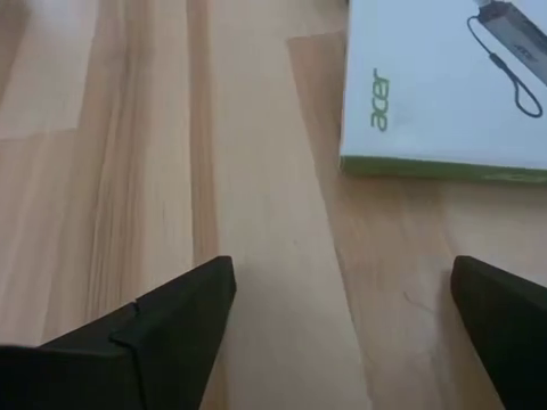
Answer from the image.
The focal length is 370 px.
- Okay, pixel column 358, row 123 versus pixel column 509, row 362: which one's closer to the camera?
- Pixel column 509, row 362
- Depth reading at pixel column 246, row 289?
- Approx. 10.9 centimetres
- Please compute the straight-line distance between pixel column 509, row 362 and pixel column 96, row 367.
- Approx. 8.1 centimetres
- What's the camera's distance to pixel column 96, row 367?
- Approx. 5.2 centimetres
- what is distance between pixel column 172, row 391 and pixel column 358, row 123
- Approx. 8.3 centimetres
